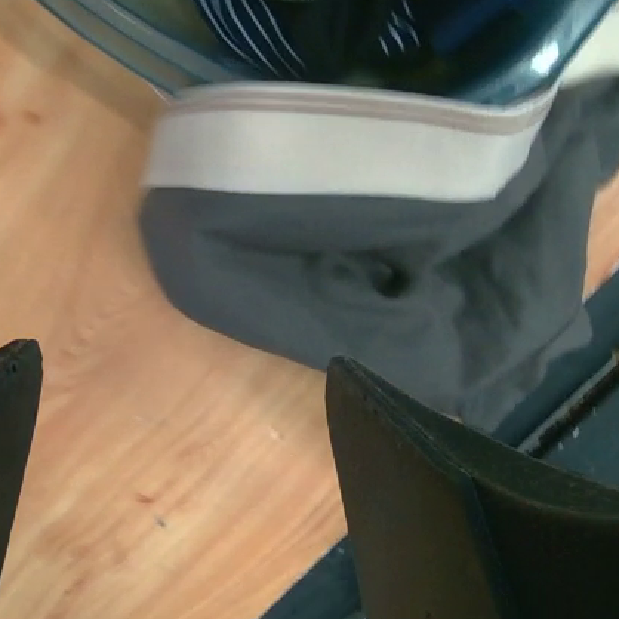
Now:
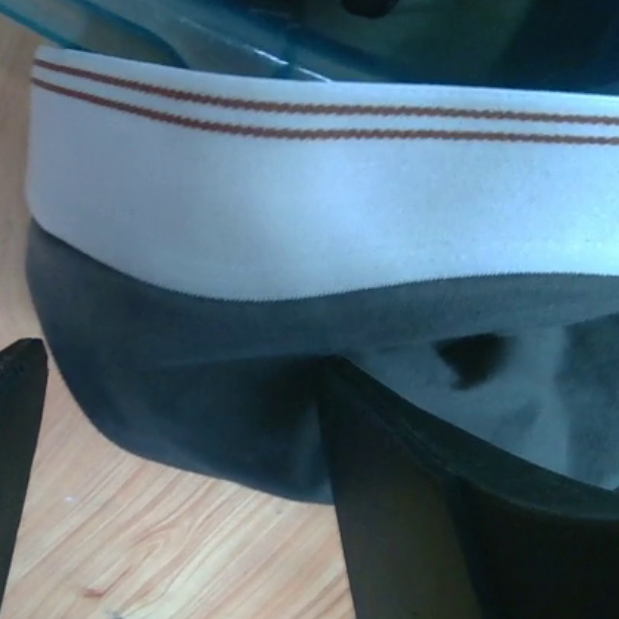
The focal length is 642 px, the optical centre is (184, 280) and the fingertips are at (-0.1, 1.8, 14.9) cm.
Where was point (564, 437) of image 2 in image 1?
[457, 353]
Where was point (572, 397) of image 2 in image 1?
[461, 327]
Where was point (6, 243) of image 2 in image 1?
[120, 232]
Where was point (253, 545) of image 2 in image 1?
[263, 466]
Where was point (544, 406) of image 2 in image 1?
[438, 322]
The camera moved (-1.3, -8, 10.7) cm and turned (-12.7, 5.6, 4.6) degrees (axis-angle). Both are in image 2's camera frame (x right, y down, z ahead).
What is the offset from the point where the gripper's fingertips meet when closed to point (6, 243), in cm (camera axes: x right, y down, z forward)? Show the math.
In image 1: (120, 232)
Lens distortion: small
Without the rotation = (120, 232) rotated by (12.7, -5.6, -4.6) degrees = (42, 90)
Shift in y = 90 − 243 = -153 px
Pixels from centre = 90 − 280 = -190 px
Depth = (focal length × move down − pixels from centre × move ahead) / shift = (642 × (-8) − (-190) × 10.7) / (-153) = (-5136 − (-2033)) / (-153) = -3103 / (-153) = 20.3 cm
Right of the camera = (x − centre x) × depth / focal length = (6 − 184) × 20.3 / 642 = -5.6 cm
Down from the camera = (y − centre y) × depth / focal length = (243 − 280) × 20.3 / 642 = -1.2 cm
Offset = (right, down, depth) − fingertips = (-5.6, -1.2, 20.3) − (-0.1, 1.8, 14.9) = (-5.5, -3.0, 5.4) cm
If I closed now, would that point be between the fingertips? no
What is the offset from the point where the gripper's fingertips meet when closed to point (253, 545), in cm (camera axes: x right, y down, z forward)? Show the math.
In image 1: (263, 466)
Lens distortion: small
Without the rotation = (263, 466) rotated by (12.7, -5.6, -4.6) degrees = (206, 314)
Shift in y = 314 − 545 = -231 px
Pixels from centre = 314 − 280 = 34 px
Depth = (focal length × move down − pixels from centre × move ahead) / shift = (642 × (-8) − 34 × 10.7) / (-231) = (-5136 − 363.8) / (-231) = -5499.8 / (-231) = 23.8 cm
Right of the camera = (x − centre x) × depth / focal length = (253 − 184) × 23.8 / 642 = 2.6 cm
Down from the camera = (y − centre y) × depth / focal length = (545 − 280) × 23.8 / 642 = 9.8 cm
Offset = (right, down, depth) − fingertips = (2.6, 9.8, 23.8) − (-0.1, 1.8, 14.9) = (2.7, 8.0, 8.9) cm
If I closed now, would that point be between the fingertips? no
